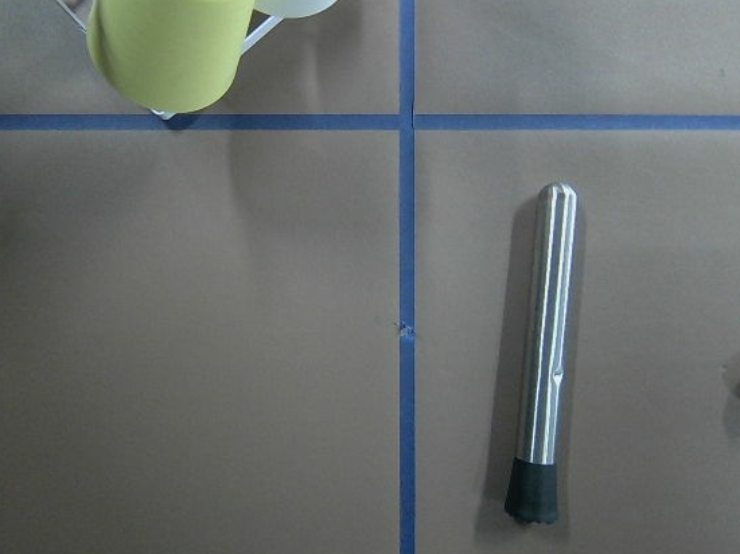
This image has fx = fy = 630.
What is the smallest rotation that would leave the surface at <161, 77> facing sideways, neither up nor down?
~23 deg

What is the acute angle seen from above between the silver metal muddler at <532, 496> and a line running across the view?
~86 deg

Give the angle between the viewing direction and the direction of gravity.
~6 deg

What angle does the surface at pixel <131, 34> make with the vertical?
~31 deg

